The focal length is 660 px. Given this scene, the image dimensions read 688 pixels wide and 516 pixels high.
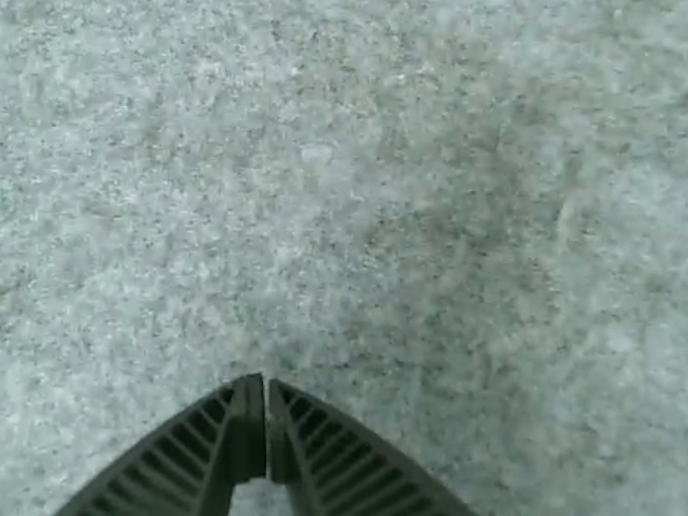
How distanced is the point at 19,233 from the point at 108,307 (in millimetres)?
30

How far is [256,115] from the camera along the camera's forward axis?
17.6 centimetres

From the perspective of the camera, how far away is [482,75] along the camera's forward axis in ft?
0.60

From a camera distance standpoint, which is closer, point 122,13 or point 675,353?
point 675,353

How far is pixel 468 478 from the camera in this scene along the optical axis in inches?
5.94

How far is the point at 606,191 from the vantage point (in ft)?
0.57

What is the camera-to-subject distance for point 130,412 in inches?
5.91

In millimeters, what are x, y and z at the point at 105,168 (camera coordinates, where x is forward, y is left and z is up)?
(169, 62, 23)

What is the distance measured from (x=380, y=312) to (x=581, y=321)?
0.05m

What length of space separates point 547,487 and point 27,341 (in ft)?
0.41

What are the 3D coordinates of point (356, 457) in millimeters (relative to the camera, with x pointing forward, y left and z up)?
(107, -2, -32)

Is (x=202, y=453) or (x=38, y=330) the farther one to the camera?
(x=38, y=330)

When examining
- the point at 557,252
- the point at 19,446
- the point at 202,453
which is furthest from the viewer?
the point at 557,252

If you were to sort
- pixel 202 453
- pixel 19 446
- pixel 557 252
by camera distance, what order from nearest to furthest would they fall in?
pixel 202 453, pixel 19 446, pixel 557 252

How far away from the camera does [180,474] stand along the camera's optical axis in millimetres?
100

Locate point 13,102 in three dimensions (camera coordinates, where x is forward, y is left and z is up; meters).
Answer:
(0.173, 0.087, 0.041)

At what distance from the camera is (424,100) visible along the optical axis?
180 mm

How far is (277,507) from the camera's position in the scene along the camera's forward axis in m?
0.15

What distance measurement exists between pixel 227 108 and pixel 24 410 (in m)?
0.09

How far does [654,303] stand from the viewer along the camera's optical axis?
0.545ft

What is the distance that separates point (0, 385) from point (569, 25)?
175 mm

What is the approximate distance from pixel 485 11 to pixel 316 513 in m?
0.15
